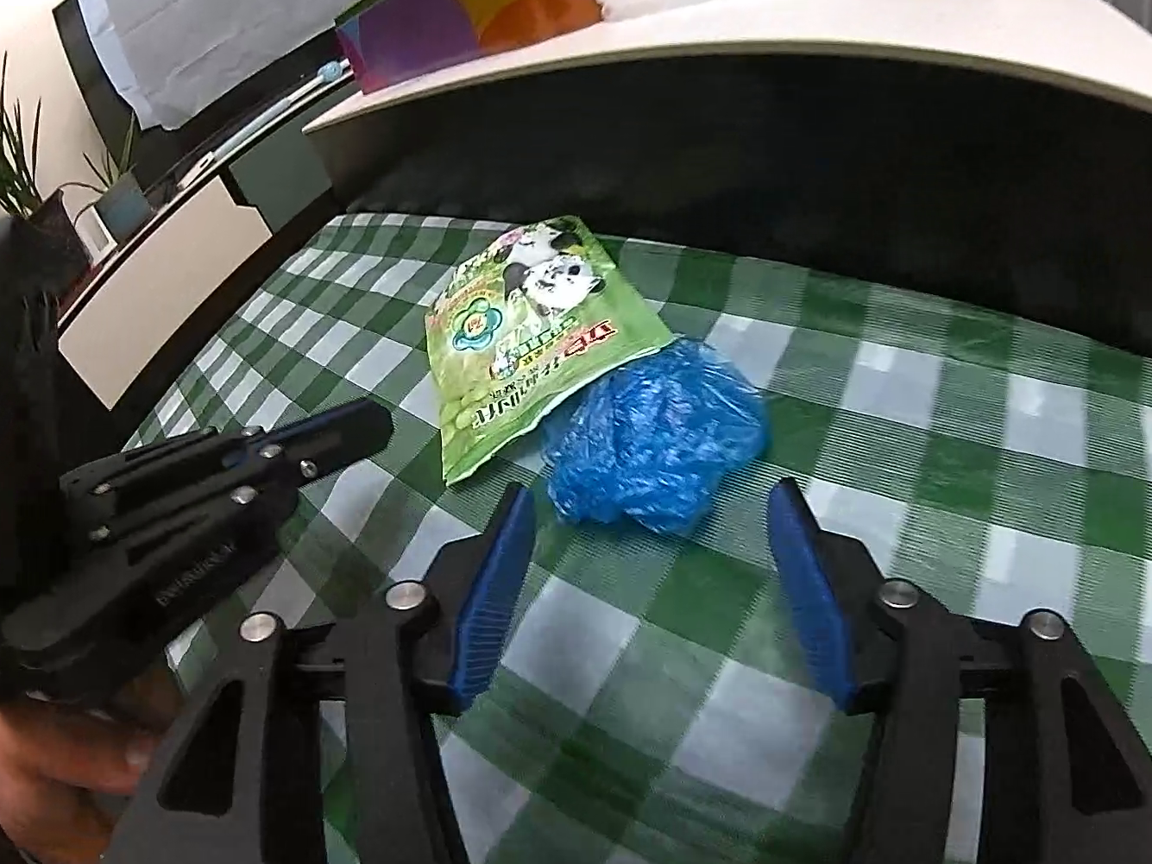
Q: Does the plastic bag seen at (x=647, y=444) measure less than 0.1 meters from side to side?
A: Yes
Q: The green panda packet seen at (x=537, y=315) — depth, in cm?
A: 21.3 centimeters.
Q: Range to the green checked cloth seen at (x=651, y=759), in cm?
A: About 10.7 centimeters from the camera.
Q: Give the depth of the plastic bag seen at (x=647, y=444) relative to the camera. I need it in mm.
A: 154 millimeters.
